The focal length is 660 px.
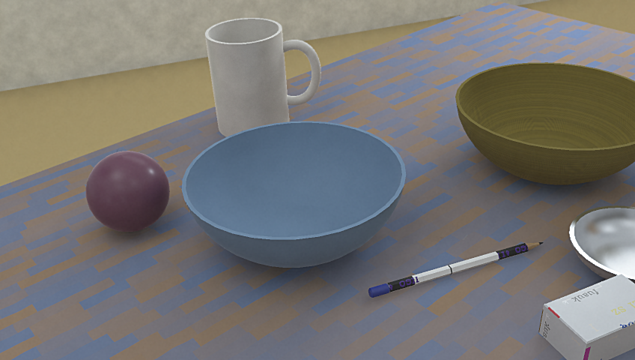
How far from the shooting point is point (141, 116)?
7.982ft

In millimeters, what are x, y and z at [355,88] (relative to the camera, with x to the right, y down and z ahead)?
(45, -108, 776)

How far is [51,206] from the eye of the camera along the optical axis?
59.2 centimetres

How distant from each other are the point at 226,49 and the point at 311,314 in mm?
288

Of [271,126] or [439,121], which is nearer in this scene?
[271,126]

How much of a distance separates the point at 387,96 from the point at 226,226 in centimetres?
30.2

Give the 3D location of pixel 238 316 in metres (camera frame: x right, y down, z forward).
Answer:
(-0.055, 0.096, 0.461)

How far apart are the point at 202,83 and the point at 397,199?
228.4 centimetres

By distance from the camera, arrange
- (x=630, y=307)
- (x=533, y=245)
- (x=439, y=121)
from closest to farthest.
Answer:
1. (x=630, y=307)
2. (x=533, y=245)
3. (x=439, y=121)

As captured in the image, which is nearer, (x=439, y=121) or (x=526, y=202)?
(x=526, y=202)

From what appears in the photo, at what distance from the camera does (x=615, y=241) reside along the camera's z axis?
0.504m

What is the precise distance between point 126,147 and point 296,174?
0.673 ft

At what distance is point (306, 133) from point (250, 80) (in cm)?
10.0

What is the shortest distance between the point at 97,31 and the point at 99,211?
2.392 metres

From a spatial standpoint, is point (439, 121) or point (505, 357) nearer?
point (505, 357)

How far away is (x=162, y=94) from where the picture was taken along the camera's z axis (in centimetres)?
259.0

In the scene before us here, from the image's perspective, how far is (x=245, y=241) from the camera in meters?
0.446

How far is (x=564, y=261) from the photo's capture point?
494 millimetres

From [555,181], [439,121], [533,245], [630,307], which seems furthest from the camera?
[439,121]

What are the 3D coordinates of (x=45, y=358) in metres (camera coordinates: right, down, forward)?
(-0.180, 0.118, 0.436)

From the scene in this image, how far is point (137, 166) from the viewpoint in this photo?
52.1 cm

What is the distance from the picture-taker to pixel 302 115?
72.3 centimetres

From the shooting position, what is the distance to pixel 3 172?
2130mm
